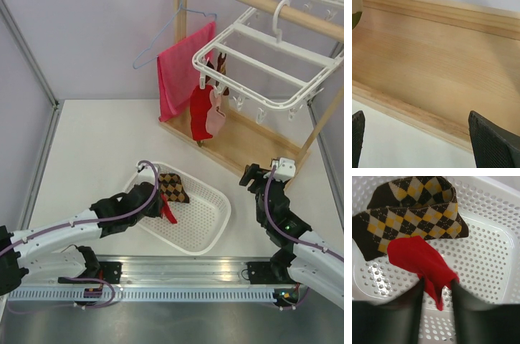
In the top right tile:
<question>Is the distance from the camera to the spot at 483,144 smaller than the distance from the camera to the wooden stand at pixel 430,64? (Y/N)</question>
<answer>Y</answer>
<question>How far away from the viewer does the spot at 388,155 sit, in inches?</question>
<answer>12.3in</answer>
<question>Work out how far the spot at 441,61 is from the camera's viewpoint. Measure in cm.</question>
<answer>39.0cm</answer>
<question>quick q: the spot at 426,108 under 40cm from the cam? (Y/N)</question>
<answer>Y</answer>
